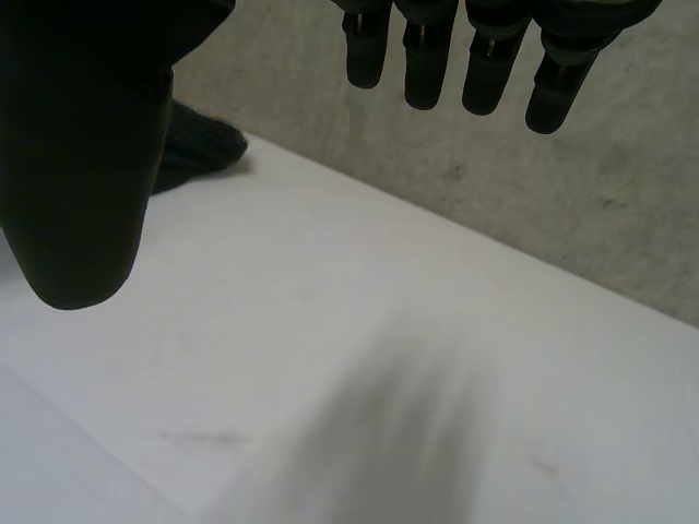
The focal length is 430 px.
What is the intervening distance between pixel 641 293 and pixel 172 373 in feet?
1.90

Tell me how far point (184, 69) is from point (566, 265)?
29.12 inches

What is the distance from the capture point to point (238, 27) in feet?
2.35

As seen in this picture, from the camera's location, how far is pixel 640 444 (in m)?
0.33

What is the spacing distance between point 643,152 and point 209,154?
53.0cm

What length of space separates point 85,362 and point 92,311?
49 mm

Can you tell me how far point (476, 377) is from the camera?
345mm

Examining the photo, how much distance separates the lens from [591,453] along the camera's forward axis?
0.30 m

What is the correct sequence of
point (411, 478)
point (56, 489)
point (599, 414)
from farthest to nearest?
point (599, 414), point (411, 478), point (56, 489)

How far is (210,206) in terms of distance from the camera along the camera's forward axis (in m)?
0.48

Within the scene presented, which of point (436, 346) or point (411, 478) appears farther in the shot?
point (436, 346)

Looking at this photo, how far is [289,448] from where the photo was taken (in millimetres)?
245

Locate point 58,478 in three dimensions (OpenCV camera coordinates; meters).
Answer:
(-0.134, 0.103, 0.199)

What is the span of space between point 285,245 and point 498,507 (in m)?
0.30

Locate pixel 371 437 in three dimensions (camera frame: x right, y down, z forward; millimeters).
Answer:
(16, 111, 267)

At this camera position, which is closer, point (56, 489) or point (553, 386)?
point (56, 489)

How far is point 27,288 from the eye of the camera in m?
0.30

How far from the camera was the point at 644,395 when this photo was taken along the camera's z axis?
387 millimetres

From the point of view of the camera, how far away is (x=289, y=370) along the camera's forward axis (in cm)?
29.6

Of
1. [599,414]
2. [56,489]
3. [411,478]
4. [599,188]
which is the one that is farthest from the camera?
[599,188]

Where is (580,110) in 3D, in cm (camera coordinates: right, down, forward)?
(29.1, -18.3, 52.8)

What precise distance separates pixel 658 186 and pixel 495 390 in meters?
0.37

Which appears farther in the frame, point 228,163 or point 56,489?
point 228,163
